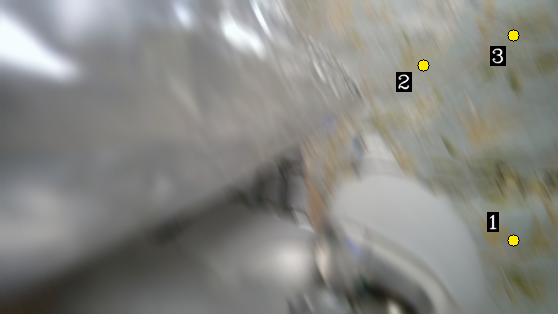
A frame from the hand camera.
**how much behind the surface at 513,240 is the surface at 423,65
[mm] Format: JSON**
{"result_mm": 89}

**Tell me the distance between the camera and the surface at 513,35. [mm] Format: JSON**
{"result_mm": 398}

